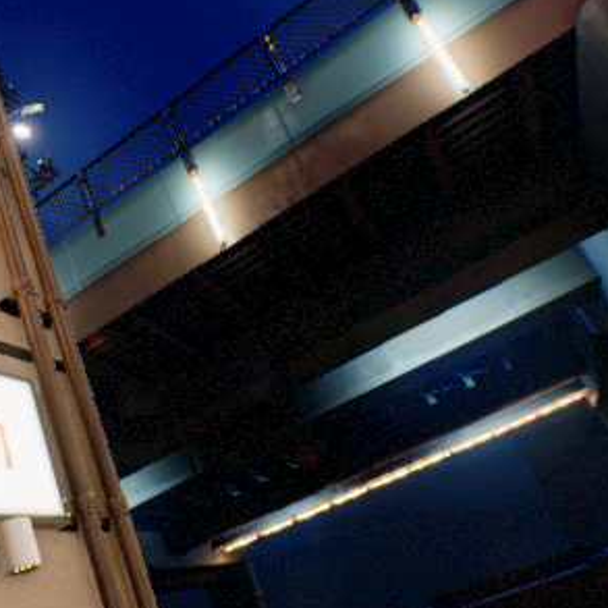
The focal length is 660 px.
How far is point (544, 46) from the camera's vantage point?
12633 millimetres

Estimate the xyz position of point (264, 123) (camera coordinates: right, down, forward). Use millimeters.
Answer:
(-929, -3577, 14124)

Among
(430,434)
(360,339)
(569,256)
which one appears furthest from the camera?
(430,434)

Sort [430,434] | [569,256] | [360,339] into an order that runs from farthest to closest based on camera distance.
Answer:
[430,434], [569,256], [360,339]

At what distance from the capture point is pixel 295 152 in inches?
540

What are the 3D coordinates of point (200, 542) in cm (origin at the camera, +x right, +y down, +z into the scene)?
(-565, 1295, 3421)

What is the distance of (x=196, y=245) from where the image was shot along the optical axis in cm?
1389

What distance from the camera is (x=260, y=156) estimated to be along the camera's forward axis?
13931mm

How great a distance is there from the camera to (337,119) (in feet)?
44.6

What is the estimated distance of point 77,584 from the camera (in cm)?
565

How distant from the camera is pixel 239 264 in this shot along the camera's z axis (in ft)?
48.8

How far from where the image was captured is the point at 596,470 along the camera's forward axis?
157 feet

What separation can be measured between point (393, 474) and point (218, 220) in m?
26.7

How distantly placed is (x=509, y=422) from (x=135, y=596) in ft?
106

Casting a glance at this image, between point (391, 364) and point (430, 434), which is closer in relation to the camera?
point (391, 364)

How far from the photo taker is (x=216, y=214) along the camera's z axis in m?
13.9

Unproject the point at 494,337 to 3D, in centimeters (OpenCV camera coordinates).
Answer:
(547, 114, 2117)

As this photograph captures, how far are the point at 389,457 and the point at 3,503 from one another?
94.0 feet

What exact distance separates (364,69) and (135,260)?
19.2 ft

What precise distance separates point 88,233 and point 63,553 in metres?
10.4

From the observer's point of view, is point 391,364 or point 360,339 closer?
point 360,339

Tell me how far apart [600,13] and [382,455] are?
22770 millimetres
